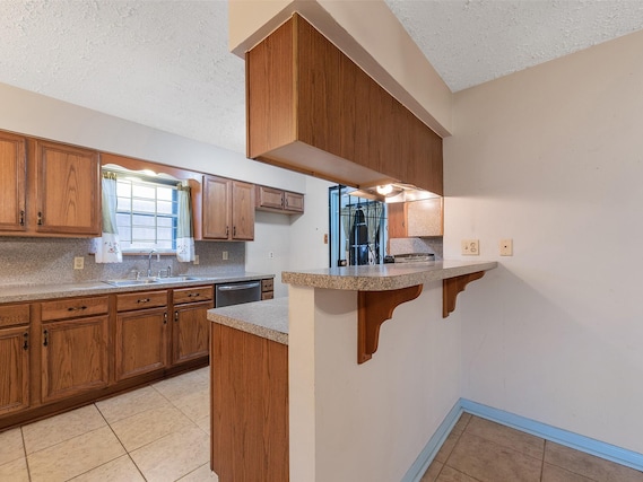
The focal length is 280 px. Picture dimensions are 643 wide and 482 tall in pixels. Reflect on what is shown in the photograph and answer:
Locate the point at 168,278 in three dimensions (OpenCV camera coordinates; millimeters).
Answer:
(-1719, 418, 3075)

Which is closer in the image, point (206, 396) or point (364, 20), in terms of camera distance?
point (364, 20)

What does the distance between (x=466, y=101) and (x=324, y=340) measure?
2.19 meters

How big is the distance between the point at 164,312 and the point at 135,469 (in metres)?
1.32

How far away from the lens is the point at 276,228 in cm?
442

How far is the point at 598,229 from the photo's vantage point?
1772 millimetres

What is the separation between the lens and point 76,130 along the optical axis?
7.57 ft

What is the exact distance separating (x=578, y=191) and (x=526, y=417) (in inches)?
59.6

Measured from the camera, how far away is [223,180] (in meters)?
3.42

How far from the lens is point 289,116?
3.33 ft

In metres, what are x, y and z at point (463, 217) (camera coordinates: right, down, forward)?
(1.09, -0.18, 2.24)

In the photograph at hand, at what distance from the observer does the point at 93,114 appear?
2410 mm

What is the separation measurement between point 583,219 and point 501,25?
1.23 m

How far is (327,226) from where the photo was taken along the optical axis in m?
4.27

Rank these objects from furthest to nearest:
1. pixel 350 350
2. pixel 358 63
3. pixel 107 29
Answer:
pixel 107 29
pixel 358 63
pixel 350 350

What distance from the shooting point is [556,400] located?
189cm

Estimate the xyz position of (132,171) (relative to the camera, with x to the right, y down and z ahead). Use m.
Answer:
(-1.90, -0.70, 2.73)

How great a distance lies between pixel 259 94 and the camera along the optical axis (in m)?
1.12

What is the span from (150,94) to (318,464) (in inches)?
106

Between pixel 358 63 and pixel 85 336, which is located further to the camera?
pixel 85 336

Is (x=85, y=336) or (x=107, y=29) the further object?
(x=85, y=336)

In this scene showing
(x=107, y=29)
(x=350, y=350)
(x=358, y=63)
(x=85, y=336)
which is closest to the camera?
(x=350, y=350)

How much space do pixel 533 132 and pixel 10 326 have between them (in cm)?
377
